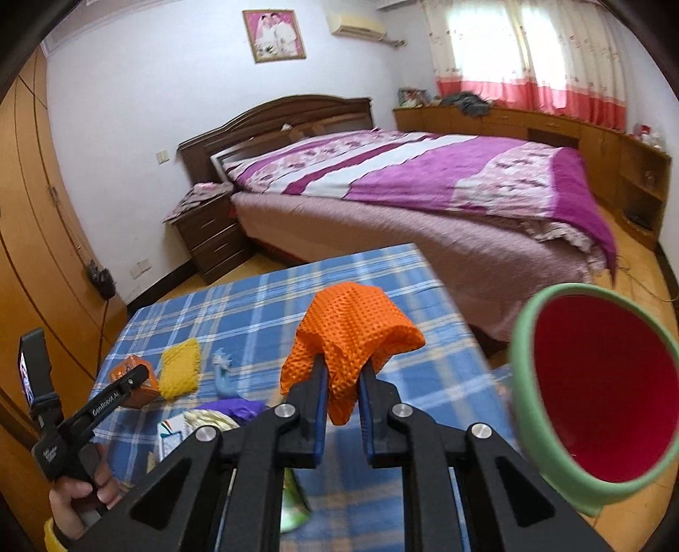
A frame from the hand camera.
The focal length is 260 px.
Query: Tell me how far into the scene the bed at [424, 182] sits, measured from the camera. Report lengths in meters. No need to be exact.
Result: About 0.74 meters.
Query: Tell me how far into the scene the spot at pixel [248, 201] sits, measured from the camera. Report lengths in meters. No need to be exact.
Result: About 1.42 meters.
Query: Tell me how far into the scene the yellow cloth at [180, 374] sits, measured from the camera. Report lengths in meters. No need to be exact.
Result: About 0.26 meters.
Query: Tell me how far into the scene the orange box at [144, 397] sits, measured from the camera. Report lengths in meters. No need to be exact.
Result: About 0.22 meters.
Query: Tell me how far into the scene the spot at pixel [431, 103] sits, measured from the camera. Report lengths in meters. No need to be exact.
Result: About 2.45 meters.
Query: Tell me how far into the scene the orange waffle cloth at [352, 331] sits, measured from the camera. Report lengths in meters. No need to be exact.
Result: About 0.11 meters.
